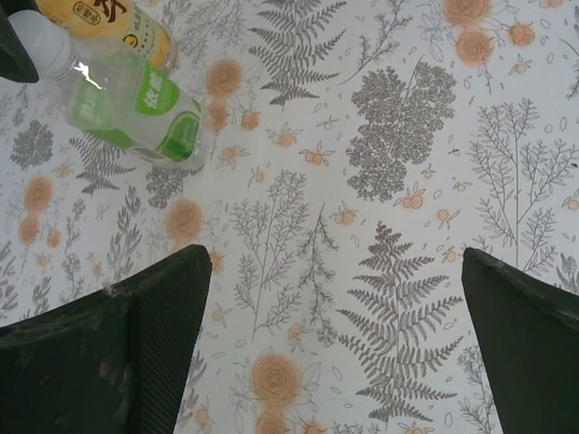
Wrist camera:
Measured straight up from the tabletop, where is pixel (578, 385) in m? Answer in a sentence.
It's 0.257m up.
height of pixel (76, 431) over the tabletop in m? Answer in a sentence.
Its height is 0.292m.
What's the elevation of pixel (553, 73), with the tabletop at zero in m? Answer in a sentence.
Its height is 0.000m.
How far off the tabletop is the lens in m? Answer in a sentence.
It's 0.355m up.
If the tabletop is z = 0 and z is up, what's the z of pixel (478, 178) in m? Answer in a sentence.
It's 0.000m up.
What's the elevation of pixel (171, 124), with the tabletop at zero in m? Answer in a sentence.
Its height is 0.089m.
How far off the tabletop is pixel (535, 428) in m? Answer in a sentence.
It's 0.237m up.
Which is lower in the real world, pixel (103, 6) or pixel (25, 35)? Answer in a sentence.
Pixel (103, 6) is lower.
